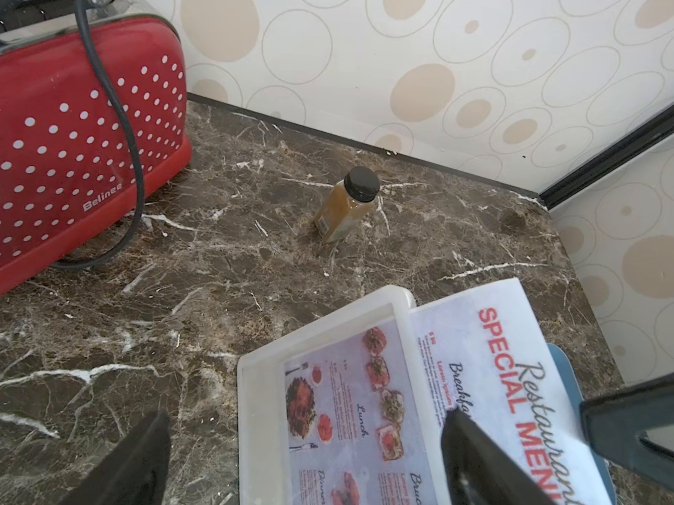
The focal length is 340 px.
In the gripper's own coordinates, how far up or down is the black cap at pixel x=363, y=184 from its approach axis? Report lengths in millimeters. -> Down: 35 mm.
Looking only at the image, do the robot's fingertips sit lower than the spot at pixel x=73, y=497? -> No.
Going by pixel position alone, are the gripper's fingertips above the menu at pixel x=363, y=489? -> Yes.
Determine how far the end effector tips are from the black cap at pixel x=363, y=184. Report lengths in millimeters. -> 329 mm.
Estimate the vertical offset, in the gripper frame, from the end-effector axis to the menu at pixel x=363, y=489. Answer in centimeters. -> Down: 12.5 cm.
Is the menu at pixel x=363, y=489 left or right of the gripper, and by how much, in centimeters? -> Right: 3.5 cm.
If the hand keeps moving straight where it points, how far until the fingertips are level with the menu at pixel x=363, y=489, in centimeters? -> 5.3 cm.
